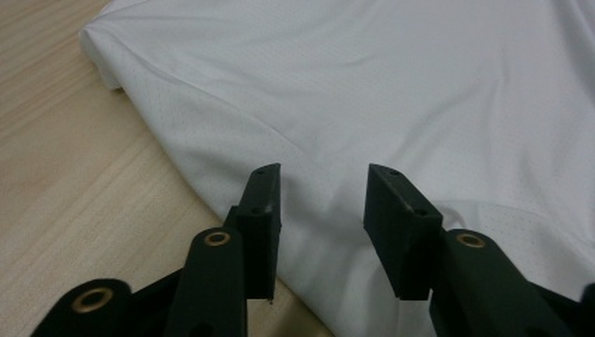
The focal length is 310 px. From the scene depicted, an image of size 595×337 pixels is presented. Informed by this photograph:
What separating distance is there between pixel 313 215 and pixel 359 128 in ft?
0.210

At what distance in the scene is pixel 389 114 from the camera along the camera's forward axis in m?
0.174

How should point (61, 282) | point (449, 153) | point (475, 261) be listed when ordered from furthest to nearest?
point (449, 153) → point (61, 282) → point (475, 261)

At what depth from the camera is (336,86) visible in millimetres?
179

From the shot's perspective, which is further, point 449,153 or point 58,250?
point 449,153

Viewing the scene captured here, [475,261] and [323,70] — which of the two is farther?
[323,70]

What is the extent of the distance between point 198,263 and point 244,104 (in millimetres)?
112

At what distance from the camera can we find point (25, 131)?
0.130 metres

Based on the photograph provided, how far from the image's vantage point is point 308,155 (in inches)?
5.70

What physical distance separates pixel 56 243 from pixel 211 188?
59 millimetres

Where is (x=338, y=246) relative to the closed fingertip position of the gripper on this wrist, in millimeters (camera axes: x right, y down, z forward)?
(6, 23, 5)

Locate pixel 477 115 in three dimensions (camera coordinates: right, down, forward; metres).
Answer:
(0.109, -0.032, 0.182)

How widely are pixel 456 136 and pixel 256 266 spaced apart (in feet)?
0.483

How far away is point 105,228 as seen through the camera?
118 mm

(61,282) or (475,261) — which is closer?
(475,261)

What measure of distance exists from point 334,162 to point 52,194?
119 mm

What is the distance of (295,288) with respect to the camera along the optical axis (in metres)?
0.114

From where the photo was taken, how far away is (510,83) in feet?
0.646

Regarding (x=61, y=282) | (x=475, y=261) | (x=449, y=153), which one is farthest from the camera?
(x=449, y=153)

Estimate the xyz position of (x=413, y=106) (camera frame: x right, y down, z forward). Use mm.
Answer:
(68, -37, 179)

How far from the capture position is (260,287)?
0.077m

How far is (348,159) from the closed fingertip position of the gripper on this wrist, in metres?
0.041

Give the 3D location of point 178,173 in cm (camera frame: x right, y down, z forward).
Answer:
(-4.8, 0.2, 12.2)

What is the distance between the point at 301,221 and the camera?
4.94 inches

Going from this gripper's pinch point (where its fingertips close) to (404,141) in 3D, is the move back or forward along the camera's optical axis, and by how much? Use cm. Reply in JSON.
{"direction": "forward", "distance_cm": 5.3}

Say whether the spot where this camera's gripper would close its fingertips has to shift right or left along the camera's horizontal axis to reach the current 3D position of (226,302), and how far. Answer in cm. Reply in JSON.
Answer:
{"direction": "left", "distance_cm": 2.2}
